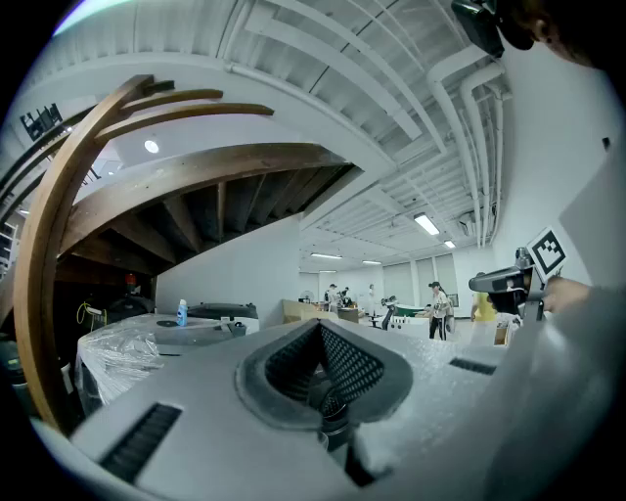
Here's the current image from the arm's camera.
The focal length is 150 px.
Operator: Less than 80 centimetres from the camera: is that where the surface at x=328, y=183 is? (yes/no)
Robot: No.
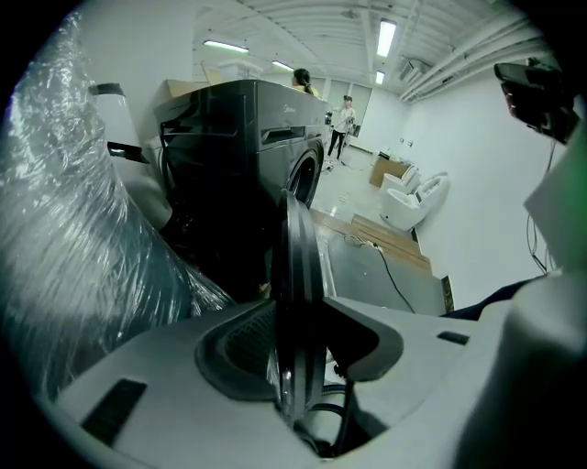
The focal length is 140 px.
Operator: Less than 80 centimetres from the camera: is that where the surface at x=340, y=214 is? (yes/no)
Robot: No.
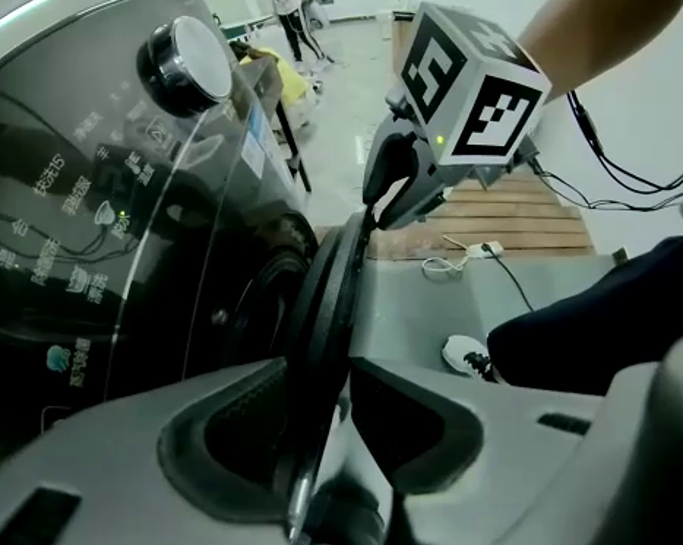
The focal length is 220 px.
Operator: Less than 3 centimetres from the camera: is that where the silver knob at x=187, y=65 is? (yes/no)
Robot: No.
